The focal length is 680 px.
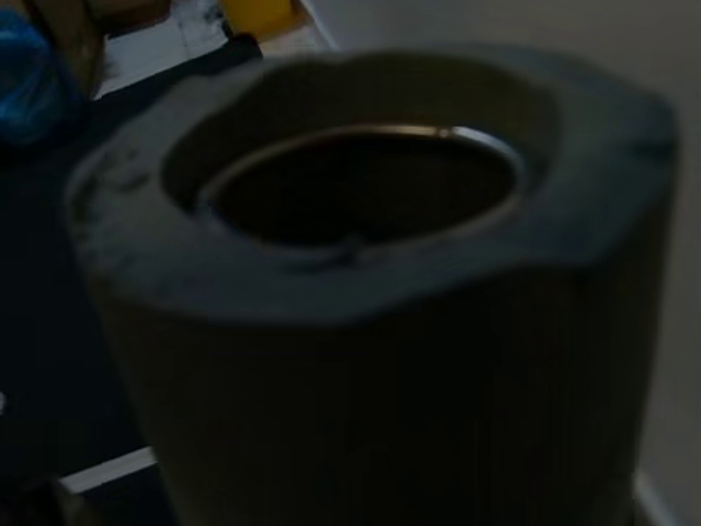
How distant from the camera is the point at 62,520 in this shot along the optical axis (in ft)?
2.37

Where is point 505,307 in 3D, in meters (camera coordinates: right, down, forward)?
(0.013, 0.004, 0.059)

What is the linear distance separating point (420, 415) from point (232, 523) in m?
0.03

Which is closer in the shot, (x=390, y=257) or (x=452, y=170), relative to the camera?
(x=390, y=257)

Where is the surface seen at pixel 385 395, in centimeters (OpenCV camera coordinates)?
(0.3, 1.2, 6.1)

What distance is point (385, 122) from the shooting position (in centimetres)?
9.6

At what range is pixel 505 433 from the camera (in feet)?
0.21

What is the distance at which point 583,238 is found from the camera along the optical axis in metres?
0.06

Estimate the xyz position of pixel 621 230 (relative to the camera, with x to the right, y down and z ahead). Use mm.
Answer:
(25, -3, 64)

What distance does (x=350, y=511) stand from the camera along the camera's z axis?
6.8 centimetres

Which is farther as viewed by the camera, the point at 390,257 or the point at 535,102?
the point at 535,102

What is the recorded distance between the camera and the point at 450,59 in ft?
0.29

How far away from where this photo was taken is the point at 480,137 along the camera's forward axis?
8.6cm

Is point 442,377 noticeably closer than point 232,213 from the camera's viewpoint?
Yes

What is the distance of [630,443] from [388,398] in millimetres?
36

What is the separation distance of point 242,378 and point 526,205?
0.107 feet

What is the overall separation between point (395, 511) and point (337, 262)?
2.6 centimetres

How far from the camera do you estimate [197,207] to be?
0.08 m

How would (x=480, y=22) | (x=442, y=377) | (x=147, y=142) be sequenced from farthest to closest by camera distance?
(x=480, y=22), (x=147, y=142), (x=442, y=377)

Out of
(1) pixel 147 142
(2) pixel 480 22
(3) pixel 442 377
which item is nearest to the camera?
(3) pixel 442 377

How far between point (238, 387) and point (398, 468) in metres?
0.02

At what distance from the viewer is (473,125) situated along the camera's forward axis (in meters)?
0.09
